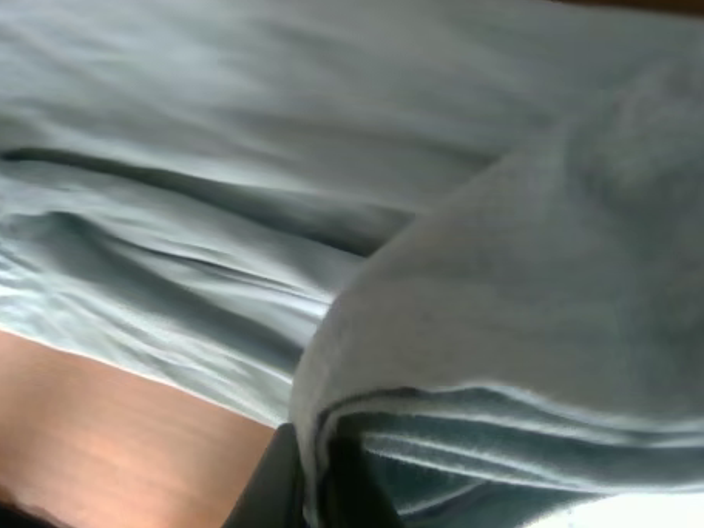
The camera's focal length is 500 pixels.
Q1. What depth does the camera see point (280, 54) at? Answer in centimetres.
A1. 16.4 centimetres.

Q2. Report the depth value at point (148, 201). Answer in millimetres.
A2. 198 millimetres.

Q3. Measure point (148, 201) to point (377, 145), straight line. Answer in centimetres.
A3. 9.6 centimetres.

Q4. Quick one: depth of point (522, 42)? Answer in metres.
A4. 0.143 metres.

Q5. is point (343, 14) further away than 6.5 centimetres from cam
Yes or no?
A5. Yes.

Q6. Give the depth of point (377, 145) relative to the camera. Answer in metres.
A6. 0.169 metres.

